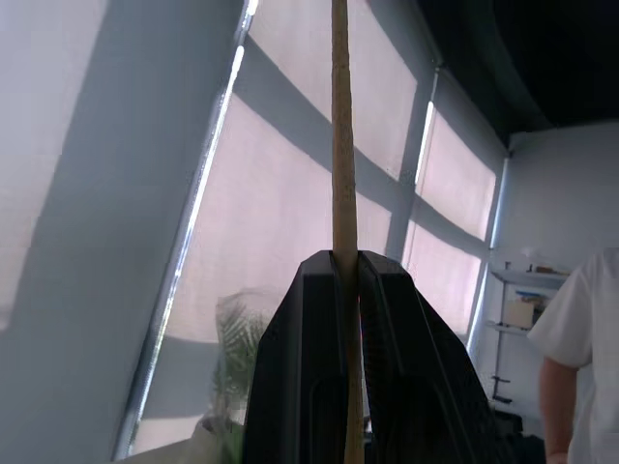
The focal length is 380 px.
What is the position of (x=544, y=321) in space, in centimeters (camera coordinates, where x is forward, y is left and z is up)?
(93.0, -58.1, -21.8)

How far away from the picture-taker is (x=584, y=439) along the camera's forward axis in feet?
2.620

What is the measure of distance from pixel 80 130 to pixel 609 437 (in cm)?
125.1

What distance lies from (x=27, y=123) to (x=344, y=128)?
852 millimetres

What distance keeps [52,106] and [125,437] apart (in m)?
0.792

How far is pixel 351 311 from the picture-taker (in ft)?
0.297

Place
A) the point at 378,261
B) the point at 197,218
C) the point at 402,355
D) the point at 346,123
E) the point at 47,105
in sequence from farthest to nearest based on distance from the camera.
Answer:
the point at 197,218, the point at 47,105, the point at 346,123, the point at 378,261, the point at 402,355

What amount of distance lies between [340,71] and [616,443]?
0.983m

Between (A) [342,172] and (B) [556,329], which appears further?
(B) [556,329]

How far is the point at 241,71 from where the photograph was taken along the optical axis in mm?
1086

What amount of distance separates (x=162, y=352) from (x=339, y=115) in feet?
3.383

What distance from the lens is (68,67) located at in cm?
77.1

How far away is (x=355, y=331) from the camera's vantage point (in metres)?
0.090

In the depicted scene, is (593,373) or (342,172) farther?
(593,373)

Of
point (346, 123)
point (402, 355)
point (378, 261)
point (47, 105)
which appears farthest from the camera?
point (47, 105)

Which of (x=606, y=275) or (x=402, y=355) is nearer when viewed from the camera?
(x=402, y=355)

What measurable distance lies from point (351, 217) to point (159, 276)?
0.960 meters

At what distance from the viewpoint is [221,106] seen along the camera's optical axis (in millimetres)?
1043

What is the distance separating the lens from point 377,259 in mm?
89

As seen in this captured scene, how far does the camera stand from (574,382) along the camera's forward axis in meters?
0.886

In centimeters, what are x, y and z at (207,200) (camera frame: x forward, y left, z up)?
(105.6, 27.9, 9.1)

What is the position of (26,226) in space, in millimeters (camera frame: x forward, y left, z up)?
(742, 554, 13)

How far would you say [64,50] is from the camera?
2.503ft
